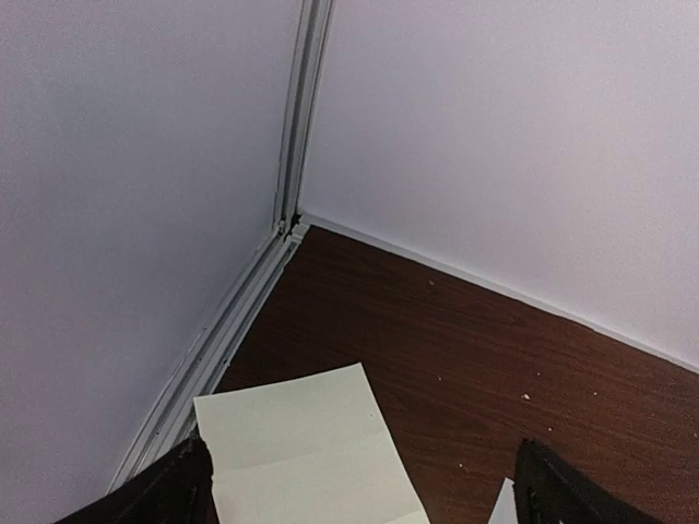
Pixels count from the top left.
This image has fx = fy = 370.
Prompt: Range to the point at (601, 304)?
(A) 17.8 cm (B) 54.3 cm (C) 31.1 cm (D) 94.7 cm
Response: B

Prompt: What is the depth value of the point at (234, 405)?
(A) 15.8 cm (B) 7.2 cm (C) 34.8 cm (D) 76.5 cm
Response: C

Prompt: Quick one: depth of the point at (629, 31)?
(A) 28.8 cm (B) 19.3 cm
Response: A

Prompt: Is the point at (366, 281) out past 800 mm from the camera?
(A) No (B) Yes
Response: A

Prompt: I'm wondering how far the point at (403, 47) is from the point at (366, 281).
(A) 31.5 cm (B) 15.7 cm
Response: A

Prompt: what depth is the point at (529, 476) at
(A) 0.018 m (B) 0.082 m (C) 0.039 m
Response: B

